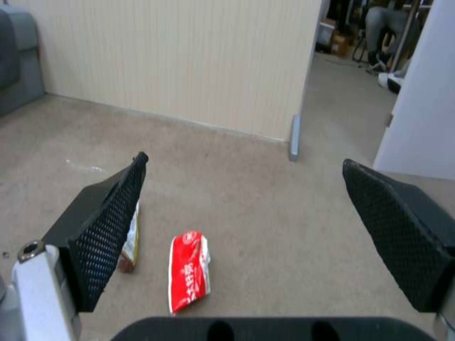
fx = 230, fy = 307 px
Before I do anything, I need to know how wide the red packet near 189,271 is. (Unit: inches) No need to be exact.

4 inches

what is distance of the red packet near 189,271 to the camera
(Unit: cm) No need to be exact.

50 centimetres

